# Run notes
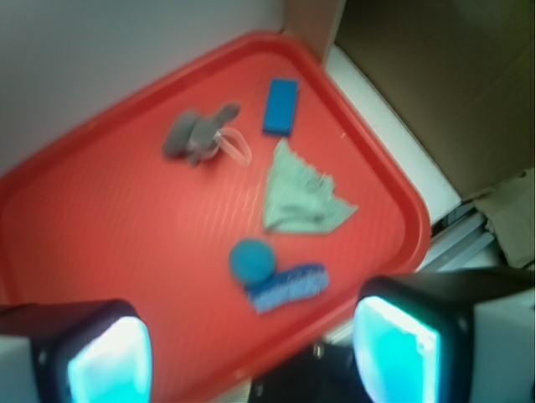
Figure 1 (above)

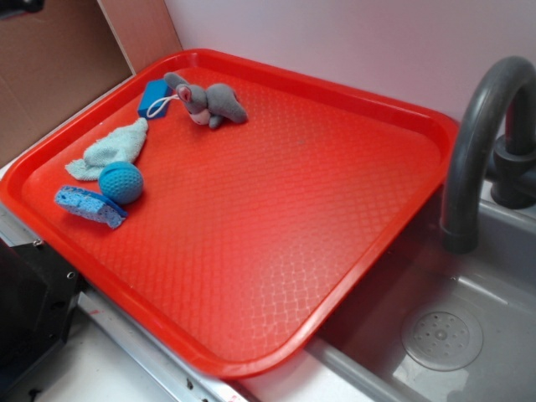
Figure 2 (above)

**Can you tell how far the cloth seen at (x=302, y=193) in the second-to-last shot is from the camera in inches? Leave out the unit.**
10.2

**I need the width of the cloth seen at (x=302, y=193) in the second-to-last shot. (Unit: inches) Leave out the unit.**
3.2

